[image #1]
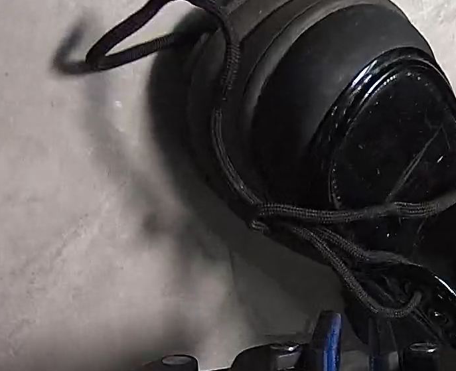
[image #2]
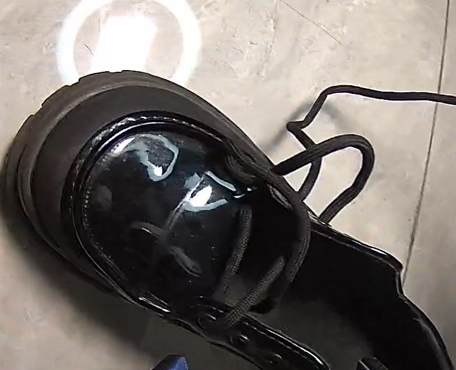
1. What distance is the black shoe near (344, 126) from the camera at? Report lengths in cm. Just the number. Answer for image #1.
14.1
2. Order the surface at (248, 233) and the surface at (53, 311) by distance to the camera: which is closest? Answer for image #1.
surface at (53, 311)
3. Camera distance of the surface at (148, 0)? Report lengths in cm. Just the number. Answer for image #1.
16.1
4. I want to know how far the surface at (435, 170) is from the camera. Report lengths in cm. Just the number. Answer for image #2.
32.0
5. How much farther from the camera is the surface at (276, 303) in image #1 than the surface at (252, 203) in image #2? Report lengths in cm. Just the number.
7.4
